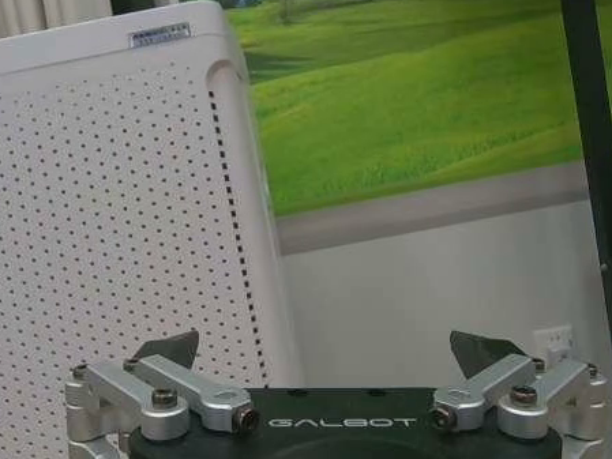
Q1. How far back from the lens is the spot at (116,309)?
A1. Close to 626 mm.

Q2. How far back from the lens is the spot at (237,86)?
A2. Close to 644 mm.

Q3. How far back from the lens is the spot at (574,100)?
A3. Close to 1101 mm.

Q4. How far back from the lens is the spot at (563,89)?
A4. Close to 1101 mm.

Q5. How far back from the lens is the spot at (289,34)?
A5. Close to 1103 mm.

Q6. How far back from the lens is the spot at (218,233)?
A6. Close to 620 mm.

